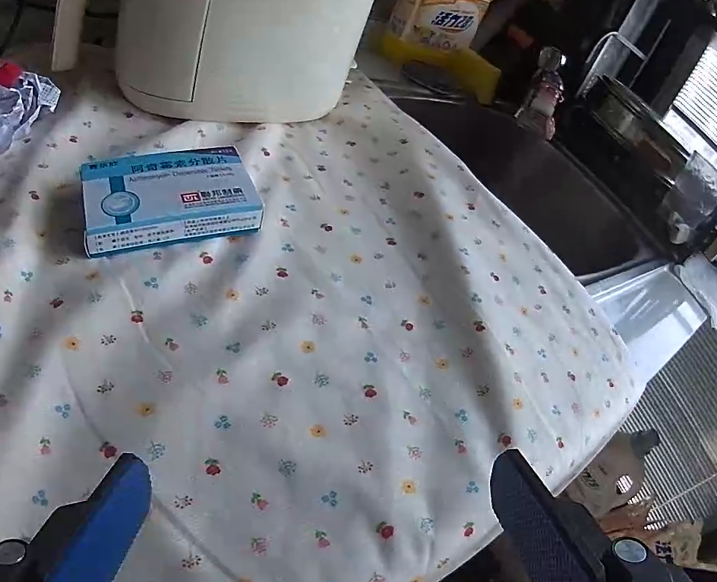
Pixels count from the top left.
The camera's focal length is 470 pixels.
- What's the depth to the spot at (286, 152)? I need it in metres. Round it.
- 0.36 m
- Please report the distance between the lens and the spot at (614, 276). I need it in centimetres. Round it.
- 42 cm
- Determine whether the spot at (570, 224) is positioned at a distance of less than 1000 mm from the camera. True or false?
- true
